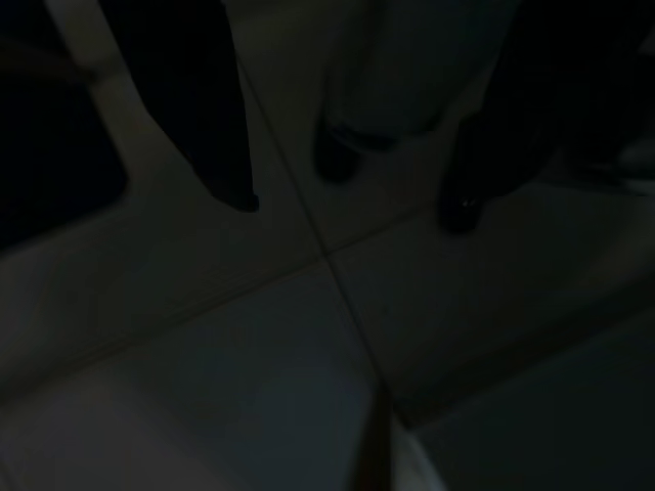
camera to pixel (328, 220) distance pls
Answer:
roughly 0.628 metres
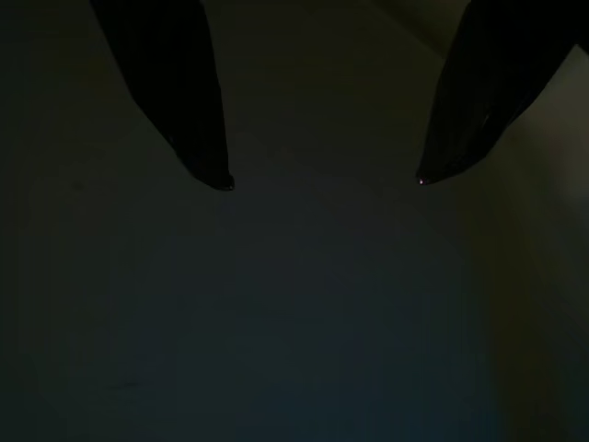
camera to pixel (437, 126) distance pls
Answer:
roughly 0.097 metres
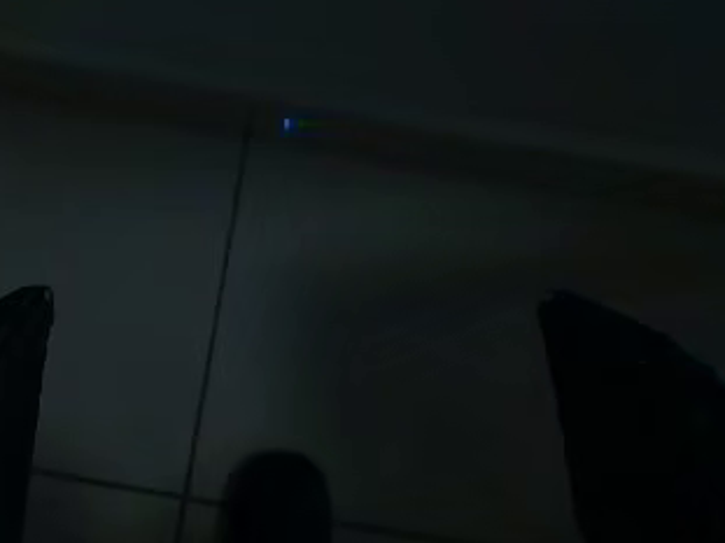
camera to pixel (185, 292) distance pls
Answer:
roughly 0.643 metres
